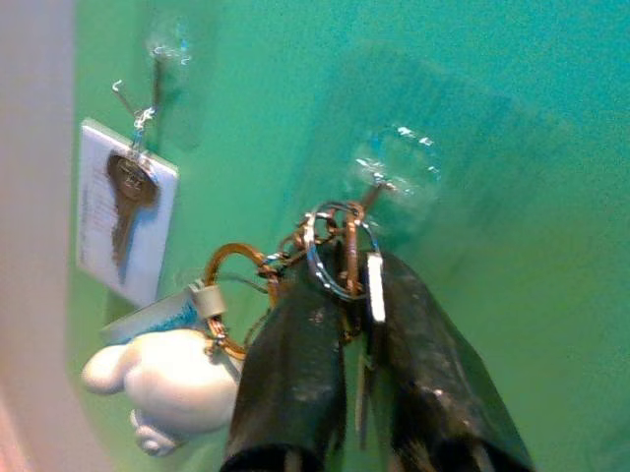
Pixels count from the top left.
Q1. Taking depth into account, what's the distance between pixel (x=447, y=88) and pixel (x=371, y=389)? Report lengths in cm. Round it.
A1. Approximately 7 cm.

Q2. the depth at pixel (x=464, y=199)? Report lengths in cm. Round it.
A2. Approximately 9 cm.

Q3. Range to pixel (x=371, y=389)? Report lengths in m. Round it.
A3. Approximately 0.08 m.

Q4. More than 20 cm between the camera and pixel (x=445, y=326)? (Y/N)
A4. N.

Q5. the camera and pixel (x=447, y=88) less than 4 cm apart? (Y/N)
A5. N.

